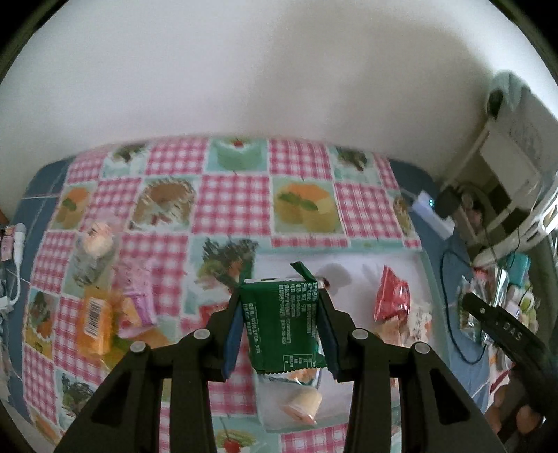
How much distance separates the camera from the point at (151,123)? 0.363 m
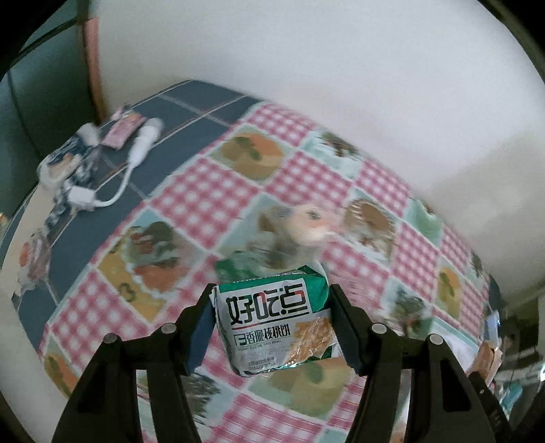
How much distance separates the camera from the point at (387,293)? 0.280 m
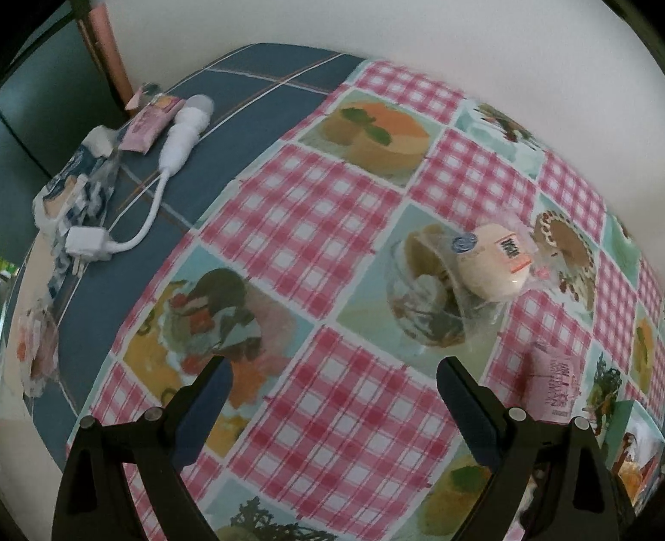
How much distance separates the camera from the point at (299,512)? 0.119 m
